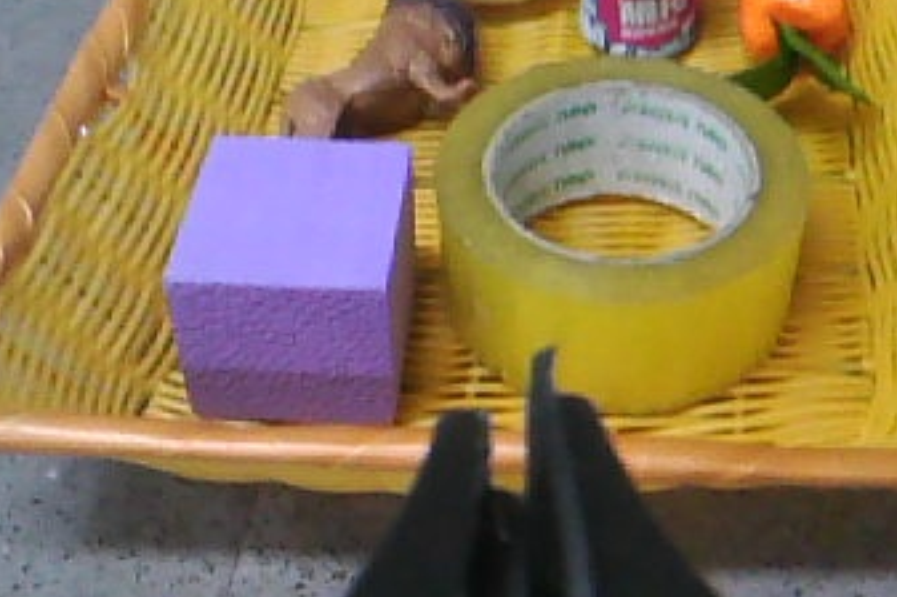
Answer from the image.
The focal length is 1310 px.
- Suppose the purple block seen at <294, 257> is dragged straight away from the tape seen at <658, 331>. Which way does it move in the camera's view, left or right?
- left
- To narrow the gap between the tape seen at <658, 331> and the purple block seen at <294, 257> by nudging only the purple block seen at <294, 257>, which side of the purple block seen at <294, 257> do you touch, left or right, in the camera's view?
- left
